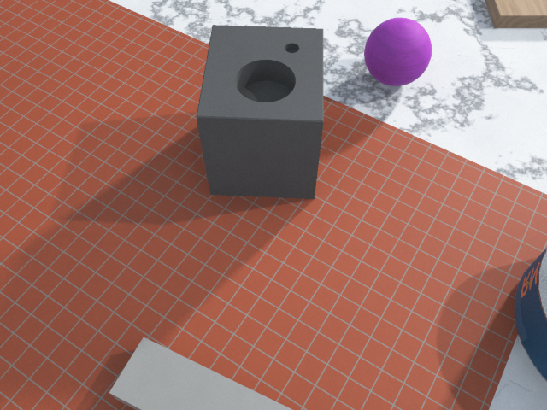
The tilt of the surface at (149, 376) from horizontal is 0°.
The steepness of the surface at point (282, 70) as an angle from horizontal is 90°.
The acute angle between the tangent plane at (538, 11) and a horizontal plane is 2°.
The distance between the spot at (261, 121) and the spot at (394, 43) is 11 centimetres.
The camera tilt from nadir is 33°.
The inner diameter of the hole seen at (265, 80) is 3 centimetres.
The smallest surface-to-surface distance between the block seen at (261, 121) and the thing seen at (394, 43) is 4 centimetres.
